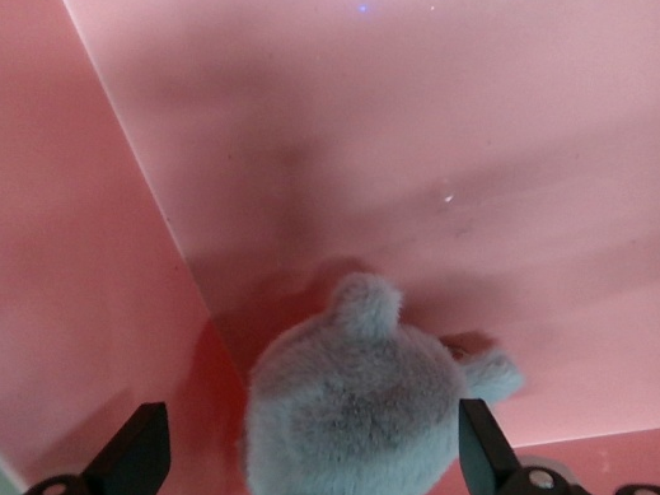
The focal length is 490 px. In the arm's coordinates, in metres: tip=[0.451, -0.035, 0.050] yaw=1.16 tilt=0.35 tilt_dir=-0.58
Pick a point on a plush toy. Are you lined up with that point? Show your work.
Plush toy: pixel (352, 419)
Where the gripper would land: (314, 405)
Gap right in the image ≈ 0.013 m
Gap up in the image ≈ -0.005 m
Image right, in the arm's axes = (cos(yaw), sin(yaw)) = (cos(1.16), sin(1.16)) = (0.399, 0.917)
Image up, in the arm's axes = (-sin(yaw), cos(yaw)) = (-0.917, 0.399)
Move = gap right · image right + gap up · image up = 0.013 · (0.399, 0.917) + (-0.005) · (-0.917, 0.399) = (0.010, 0.010) m
Goal = tip + move = (0.451, -0.035) + (0.010, 0.010) = (0.461, -0.025) m
Length of the move = √(0.010² + 0.010²) = 0.014 m
Lined up (within 0.02 m)? 0.014 < 0.02, so yes
